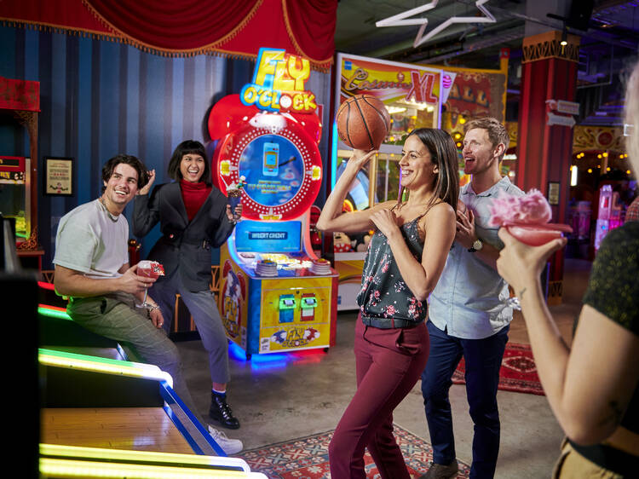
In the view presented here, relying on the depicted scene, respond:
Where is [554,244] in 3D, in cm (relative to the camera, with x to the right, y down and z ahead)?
(44, 1, 104)

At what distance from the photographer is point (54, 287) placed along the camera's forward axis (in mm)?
2783

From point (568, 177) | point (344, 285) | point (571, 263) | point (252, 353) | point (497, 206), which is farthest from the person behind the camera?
point (571, 263)

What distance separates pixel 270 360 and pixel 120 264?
2055 mm

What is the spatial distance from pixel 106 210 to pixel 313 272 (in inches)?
86.7

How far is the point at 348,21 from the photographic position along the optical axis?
8945mm

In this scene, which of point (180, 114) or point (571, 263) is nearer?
point (180, 114)

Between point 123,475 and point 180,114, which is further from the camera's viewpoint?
point 180,114

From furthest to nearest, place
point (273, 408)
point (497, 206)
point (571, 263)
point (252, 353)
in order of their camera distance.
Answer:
point (571, 263)
point (252, 353)
point (273, 408)
point (497, 206)

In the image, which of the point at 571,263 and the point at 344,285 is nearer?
the point at 344,285

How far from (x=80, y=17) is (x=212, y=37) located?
1.07 metres

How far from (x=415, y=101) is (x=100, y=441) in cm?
553

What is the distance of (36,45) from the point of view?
13.9ft

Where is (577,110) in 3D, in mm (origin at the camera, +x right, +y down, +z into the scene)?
(3361, -1683, 7137)

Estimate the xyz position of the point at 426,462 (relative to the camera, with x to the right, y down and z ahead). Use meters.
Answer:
(0.57, 1.20, 2.94)

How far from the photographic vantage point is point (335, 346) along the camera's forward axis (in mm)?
5000

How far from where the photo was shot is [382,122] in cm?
248

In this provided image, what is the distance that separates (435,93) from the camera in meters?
6.54

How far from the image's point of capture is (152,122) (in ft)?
15.5

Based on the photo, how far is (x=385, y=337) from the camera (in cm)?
193

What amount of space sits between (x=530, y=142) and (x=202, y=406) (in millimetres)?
5702

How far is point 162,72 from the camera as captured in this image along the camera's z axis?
473cm

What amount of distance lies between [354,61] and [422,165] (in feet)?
13.9
